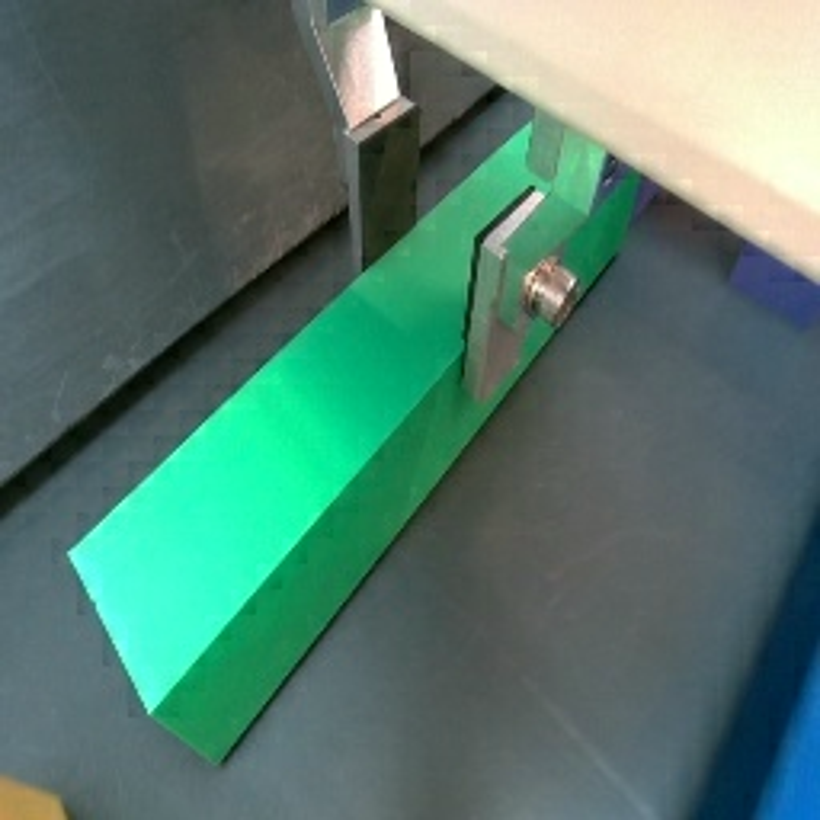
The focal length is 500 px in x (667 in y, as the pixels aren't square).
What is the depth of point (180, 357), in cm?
19.3
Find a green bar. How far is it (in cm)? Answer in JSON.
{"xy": [222, 568], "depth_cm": 10.2}
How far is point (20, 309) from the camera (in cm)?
15.9
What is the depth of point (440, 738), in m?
0.13
